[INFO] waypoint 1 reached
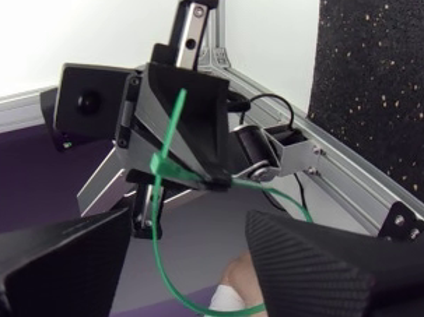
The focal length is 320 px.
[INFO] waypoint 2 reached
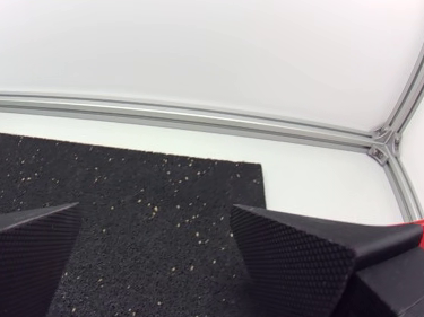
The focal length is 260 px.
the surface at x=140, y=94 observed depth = 497 millimeters.
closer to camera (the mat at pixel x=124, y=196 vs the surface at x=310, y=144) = The mat at pixel x=124, y=196.
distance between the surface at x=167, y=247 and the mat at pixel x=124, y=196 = 104 millimeters.
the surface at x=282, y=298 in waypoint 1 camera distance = 86 millimeters.
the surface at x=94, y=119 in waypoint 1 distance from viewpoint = 196 millimeters.
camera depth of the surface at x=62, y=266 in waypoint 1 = 62 millimeters.
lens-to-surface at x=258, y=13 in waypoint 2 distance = 380 millimeters.
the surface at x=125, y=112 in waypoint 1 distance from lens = 187 millimeters.
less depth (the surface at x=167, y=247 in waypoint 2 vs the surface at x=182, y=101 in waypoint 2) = The surface at x=167, y=247 in waypoint 2.
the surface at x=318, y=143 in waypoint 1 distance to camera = 479 millimeters.
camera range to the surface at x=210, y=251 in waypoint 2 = 338 millimeters.
